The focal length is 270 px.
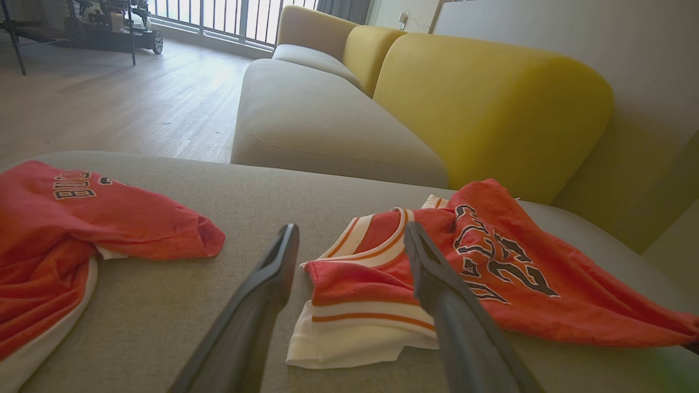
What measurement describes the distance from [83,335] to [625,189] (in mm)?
977

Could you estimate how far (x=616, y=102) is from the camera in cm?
64.3

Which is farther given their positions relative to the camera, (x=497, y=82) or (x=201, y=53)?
(x=201, y=53)

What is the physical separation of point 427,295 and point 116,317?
20.7cm

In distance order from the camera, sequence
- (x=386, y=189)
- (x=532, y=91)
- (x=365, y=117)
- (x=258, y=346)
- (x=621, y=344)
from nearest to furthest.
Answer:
(x=258, y=346) < (x=621, y=344) < (x=386, y=189) < (x=532, y=91) < (x=365, y=117)

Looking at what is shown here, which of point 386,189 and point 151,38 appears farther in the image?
point 151,38

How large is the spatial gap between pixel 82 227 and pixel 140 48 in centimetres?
288.8

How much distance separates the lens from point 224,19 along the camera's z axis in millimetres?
3007

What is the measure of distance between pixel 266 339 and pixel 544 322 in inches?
10.60

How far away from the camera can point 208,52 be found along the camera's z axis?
2.794m

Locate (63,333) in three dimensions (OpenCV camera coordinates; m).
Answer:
(-0.171, 0.087, 0.151)

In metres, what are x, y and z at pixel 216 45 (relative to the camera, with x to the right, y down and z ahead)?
(-1.500, -1.645, 3.014)

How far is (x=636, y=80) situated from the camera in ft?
1.960

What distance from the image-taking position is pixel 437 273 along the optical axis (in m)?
0.078

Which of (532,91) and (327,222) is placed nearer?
(327,222)

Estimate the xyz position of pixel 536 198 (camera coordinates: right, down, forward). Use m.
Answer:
(0.541, 0.028, 0.756)

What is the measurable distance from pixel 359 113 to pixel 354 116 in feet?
0.177

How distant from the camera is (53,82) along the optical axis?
1315 millimetres

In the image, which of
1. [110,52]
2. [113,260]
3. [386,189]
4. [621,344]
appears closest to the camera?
[113,260]

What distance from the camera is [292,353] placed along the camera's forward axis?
0.585ft

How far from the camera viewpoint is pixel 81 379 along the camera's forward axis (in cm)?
14.0

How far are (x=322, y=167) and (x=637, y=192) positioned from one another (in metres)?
0.752

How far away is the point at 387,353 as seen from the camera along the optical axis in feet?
0.636
